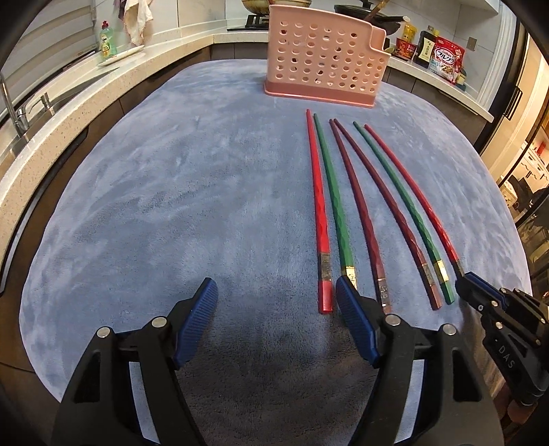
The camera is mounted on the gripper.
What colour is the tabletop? Mottled blue-grey
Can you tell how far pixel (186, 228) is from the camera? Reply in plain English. The camera depth at pixel (186, 228) is 14.4 centimetres.
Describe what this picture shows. Black robot grippers reach over a blue-grey table where red and green chopsticks lie spread out in front of a pink basket, with kitchen counters behind.
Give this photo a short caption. Robot grippers and chopsticks on a kitchen table
